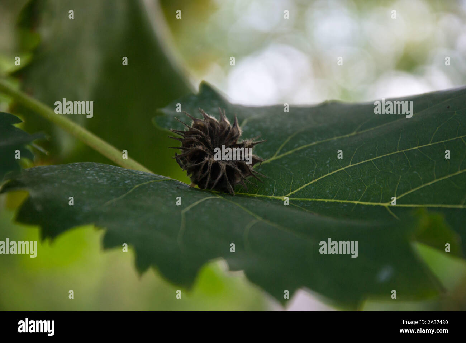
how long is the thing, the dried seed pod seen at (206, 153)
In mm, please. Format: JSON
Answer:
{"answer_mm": 31}
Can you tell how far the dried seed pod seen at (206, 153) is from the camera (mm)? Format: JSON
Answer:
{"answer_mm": 192}
